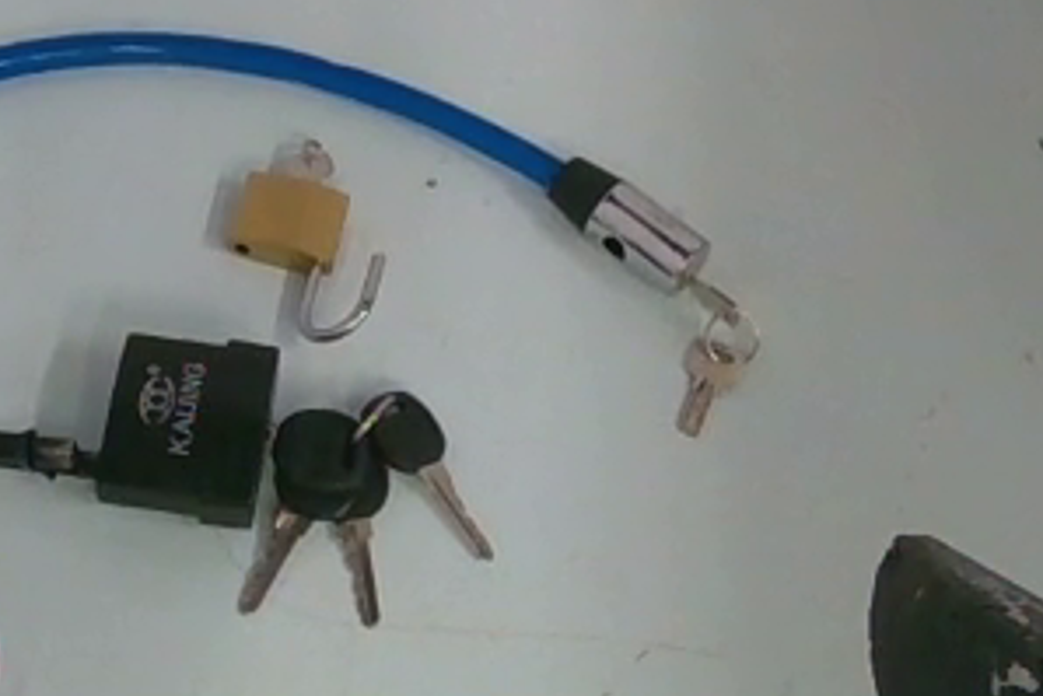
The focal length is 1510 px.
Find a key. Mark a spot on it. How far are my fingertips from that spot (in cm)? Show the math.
Where the fingertips would meet: pixel (428, 580), depth ≈ 14.9 cm
Key: pixel (397, 421), depth ≈ 48.4 cm
Ahead = object depth − fingertip depth = 48.4 − 14.9 = 33.5 cm
Right of the fingertips ≈ -1.4 cm
Down from the fingertips ≈ -0.8 cm
Distance = √(ahead² + right² + down²) = √(33.5² + (-1.4)² + (-0.8)²) = 33.5 cm
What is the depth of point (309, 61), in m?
0.565
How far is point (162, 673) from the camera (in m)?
0.431
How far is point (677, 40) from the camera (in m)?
0.629
